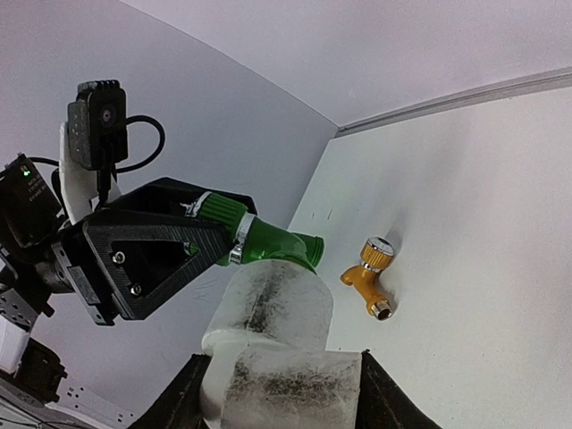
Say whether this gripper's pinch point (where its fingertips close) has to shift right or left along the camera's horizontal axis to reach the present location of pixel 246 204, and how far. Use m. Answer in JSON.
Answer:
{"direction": "left", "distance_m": 0.022}

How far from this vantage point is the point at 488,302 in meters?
0.229

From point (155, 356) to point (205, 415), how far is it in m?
0.699

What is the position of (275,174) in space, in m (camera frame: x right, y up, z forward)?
(-0.009, 0.093, 0.715)

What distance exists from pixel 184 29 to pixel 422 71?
517 millimetres

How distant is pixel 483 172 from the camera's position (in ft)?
0.968

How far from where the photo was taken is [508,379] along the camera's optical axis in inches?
6.93

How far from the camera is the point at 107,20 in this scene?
1.760ft

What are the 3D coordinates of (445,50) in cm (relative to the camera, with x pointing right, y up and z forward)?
(22.9, 22.7, 34.1)

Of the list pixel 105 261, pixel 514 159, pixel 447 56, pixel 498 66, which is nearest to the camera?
pixel 105 261

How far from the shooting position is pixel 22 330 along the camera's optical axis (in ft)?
0.723

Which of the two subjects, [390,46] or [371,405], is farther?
[390,46]

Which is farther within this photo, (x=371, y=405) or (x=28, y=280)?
(x=28, y=280)

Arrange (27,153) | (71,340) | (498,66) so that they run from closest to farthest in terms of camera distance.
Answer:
(498,66) → (27,153) → (71,340)

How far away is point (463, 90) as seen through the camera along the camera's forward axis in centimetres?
38.9

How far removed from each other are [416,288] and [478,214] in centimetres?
10.6

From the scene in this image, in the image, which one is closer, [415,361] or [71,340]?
[415,361]

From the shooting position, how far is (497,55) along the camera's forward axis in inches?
11.46

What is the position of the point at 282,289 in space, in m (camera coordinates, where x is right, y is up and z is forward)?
(0.001, -0.022, 0.088)

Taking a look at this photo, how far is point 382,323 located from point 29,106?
30.84 inches

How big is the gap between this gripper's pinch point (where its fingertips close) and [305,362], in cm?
2.9

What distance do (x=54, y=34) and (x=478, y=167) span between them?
0.853 metres

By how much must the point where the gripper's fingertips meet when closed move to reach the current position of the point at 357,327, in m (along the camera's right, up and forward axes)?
(0.098, -0.093, 0.273)

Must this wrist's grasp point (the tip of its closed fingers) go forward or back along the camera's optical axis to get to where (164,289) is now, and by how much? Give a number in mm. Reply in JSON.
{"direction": "forward", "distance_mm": 67}

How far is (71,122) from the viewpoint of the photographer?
0.498ft

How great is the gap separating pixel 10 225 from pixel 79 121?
112 mm

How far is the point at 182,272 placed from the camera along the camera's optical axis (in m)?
0.158
